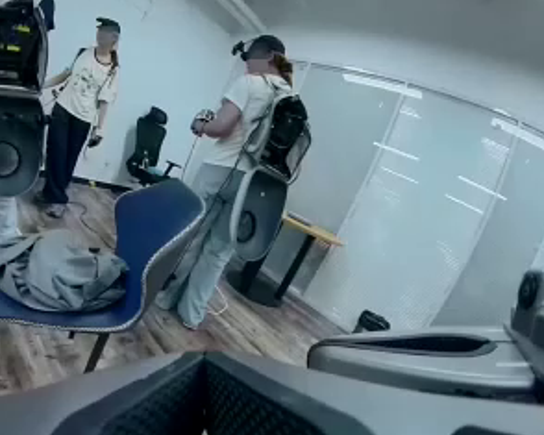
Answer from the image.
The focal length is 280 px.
dist the chair located at (148, 230) to the garment located at (58, 276), in metres? Just the number.
0.29
Seen from the camera, which is farther off, the chair located at (148, 230) or the garment located at (58, 276)?
chair
Give me the range from the camera to point (254, 308). (in metres) Just the number.
2.05
Between point (187, 56) and point (254, 308), what's the distance, in metres? Just the number.
2.96
Find the depth of point (187, 56). (in metres) Just the number.
3.02
Distance of point (335, 21) from the lens, in metres? Just the number.
2.83
How far away from the viewer does point (104, 191) sit, in metres? Just the number.
2.76
Depth reading at point (308, 154), in metres? Just the number.
2.86
